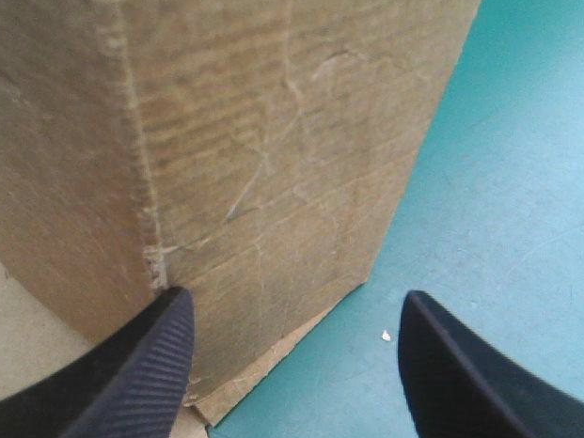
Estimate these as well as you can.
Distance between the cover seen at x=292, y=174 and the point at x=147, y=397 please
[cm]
About 6.2cm

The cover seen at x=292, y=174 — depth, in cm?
About 12.3cm

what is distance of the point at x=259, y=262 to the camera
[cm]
About 14.5cm

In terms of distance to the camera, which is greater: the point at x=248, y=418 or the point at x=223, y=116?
The point at x=248, y=418

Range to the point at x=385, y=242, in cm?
About 24.4cm

